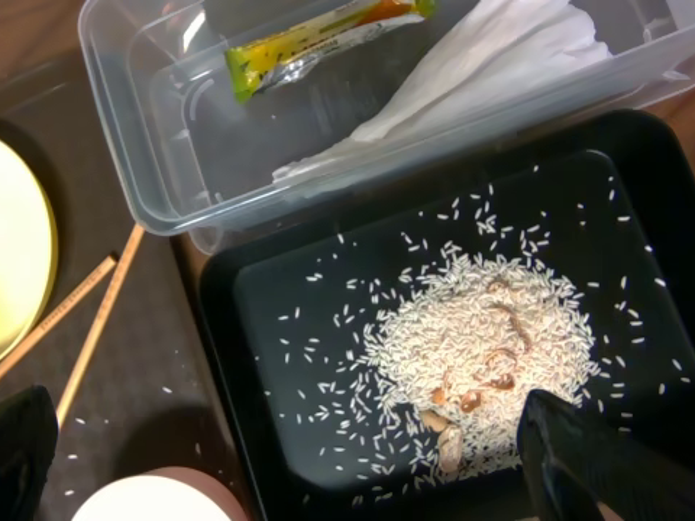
**How much left-right adjustment before the fingers are lined up with the tray at pixel (618, 154) in meters? A rough figure will do.**
right 0.20 metres

**How far must you still advance to be level with the tray at pixel (618, 154) in meters? A rough figure will do.**
about 0.21 metres

**Report the depth value at the wooden chopstick at pixel (100, 272). In meters, please. A rough figure will do.**
about 0.33 metres

**Need to know: does aligning with the wooden chopstick at pixel (100, 272) require a leftward move of the jaws?**
yes

**Which one, up or down in the camera frame, makes the tool point straight at the tray at pixel (618, 154)?**
up

